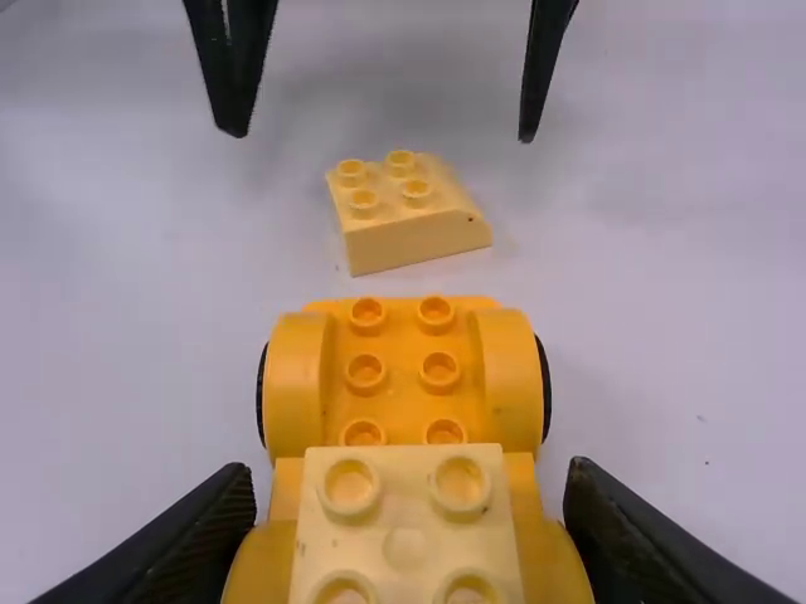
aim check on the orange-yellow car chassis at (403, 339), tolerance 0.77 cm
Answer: no
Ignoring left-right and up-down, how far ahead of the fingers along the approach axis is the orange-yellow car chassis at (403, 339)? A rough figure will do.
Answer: Estimated 3 cm.
